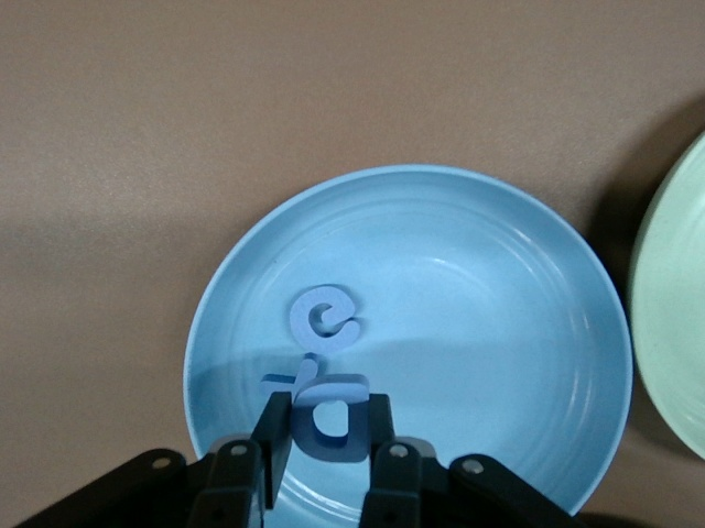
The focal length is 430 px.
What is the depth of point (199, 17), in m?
0.185
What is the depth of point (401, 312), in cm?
20.3
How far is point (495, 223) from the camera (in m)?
0.186
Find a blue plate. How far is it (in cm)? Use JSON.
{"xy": [492, 341], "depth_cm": 20.6}
